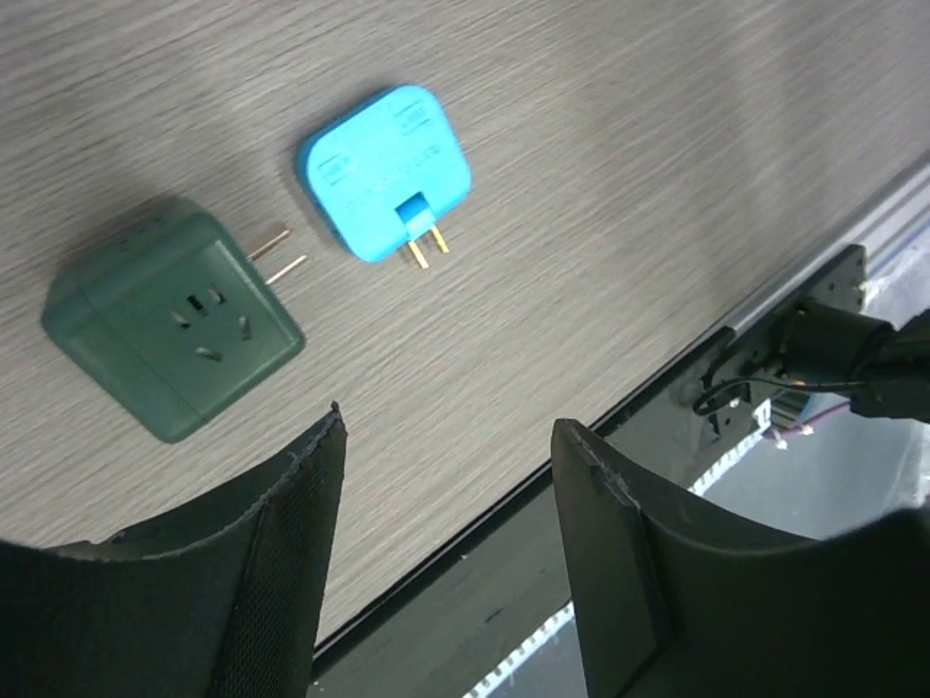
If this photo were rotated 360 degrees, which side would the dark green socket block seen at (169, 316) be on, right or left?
left

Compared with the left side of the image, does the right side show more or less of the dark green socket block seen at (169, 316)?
less

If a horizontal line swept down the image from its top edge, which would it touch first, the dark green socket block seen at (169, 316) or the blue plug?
the blue plug

